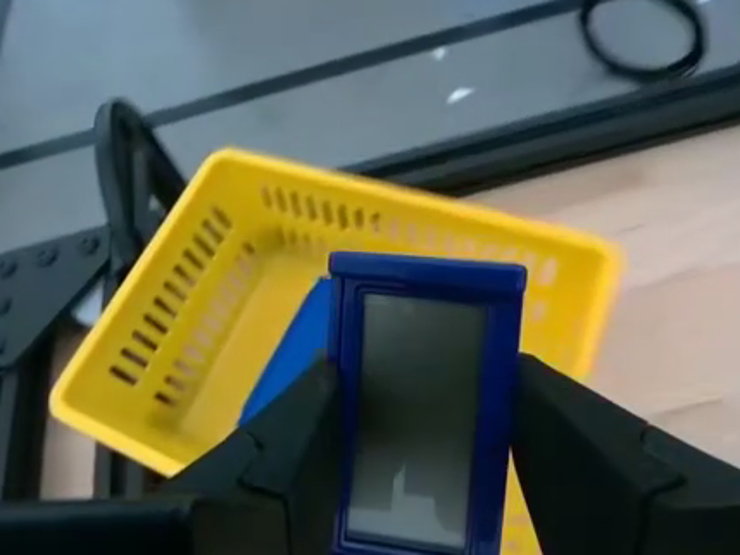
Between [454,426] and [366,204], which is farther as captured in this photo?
[366,204]

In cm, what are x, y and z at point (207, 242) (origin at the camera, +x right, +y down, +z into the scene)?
(-6.6, -1.4, 22.7)

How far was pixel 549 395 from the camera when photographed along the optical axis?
0.085 m

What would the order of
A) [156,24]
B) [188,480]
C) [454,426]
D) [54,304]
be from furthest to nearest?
[156,24], [54,304], [454,426], [188,480]

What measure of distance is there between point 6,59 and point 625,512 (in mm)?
2447

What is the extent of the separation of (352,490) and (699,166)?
0.757 ft

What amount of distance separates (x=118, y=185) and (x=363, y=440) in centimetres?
19.7

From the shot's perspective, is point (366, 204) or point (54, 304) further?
point (54, 304)

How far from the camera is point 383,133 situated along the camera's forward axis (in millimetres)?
1468

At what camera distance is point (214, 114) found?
1624 mm

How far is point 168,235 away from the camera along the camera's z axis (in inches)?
8.33

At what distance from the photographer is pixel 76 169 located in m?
1.605

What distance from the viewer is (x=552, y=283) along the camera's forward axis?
0.194m

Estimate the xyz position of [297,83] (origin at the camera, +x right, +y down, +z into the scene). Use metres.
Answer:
(-0.211, -0.564, 1.624)

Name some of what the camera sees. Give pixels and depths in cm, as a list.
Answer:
- blue flat rectangle [420,414]: 9.7 cm

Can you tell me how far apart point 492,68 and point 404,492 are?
5.181 feet

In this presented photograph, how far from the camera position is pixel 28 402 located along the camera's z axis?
23.7 cm

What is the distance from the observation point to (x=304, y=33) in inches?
68.37
